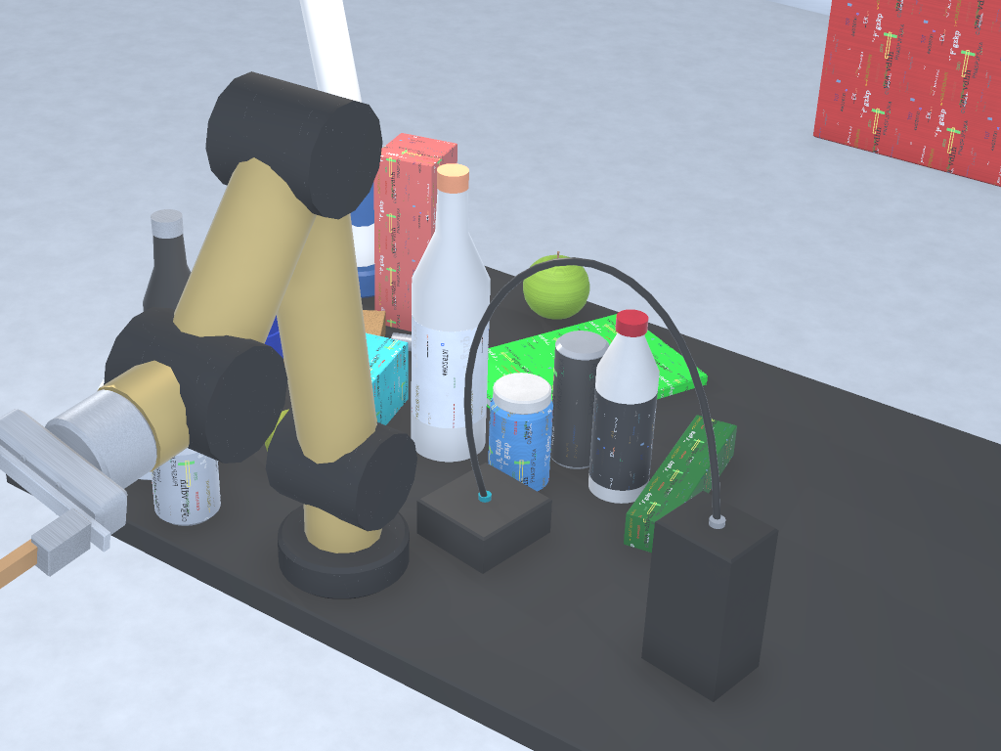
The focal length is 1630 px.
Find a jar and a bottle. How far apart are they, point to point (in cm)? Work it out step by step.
Jar: pixel (521, 428), depth ≈ 154.3 cm
Bottle: pixel (624, 413), depth ≈ 153.2 cm
Offset across the image ≈ 9.7 cm
Depth offset = 154.3 - 153.2 = 1.1 cm
Straight-line distance = √(offset across the image² + depth offset²) = √(9.7² + 1.1²) = 9.8 cm
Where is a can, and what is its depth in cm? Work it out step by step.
Pixel: (575, 396)
Edge pixels: (561, 466), (584, 331)
Size in pixels = √((584 - 561)² + (466 - 331)²) = 137 px
Physical size ≈ 14.0 cm
Distance from the camera = focal length · physical size / size in pixels = 1630 · 14.0 / 137 = 166.6 cm
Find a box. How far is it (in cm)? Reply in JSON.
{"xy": [677, 479], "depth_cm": 155.8}
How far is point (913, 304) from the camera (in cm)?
325.4
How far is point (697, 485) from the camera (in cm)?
155.2
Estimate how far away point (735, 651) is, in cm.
133.8
